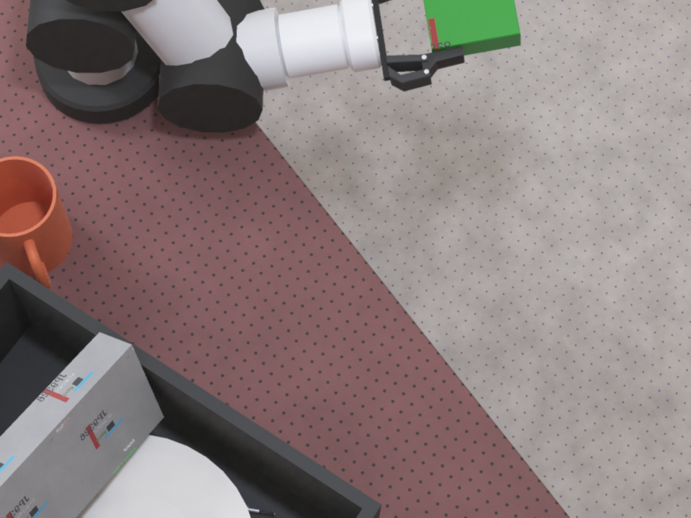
How far back from the spot at (91,482) is the mug located at (25,211) along the optical axis, in centimeters? By about 20 cm.
Check the photo: how much farther is the spot at (564,214) than the spot at (22,16), in centimeters? 71 cm behind.
Which is closest to the camera between the spot at (278,130) and the spot at (122,341)? Pretty sure it's the spot at (122,341).
What's the distance to the spot at (525,6) from the camera position, in centimeters? About 242 cm from the camera.
